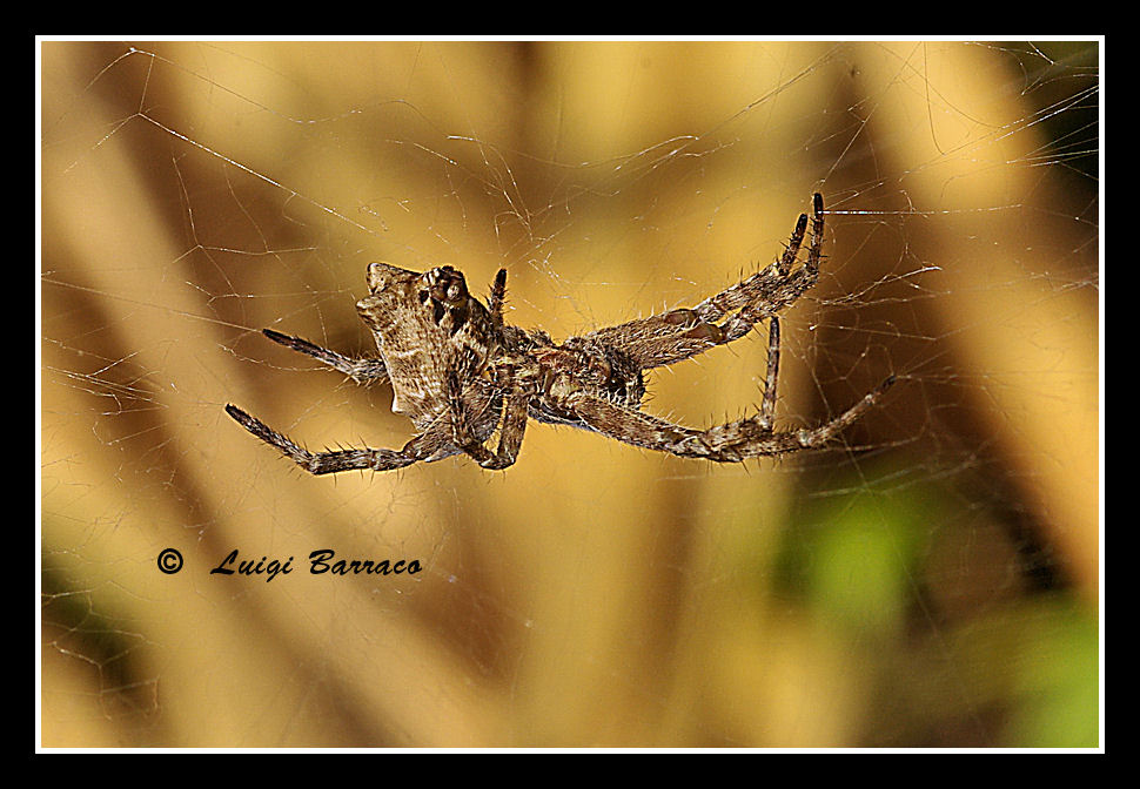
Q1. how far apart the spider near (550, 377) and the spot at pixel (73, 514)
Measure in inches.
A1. Roughly 1.3 inches

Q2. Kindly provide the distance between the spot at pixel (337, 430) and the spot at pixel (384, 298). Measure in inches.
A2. Roughly 0.7 inches

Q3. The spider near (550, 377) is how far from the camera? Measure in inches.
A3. Roughly 1.6 inches

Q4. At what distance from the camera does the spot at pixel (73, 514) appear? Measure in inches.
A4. Roughly 2.1 inches

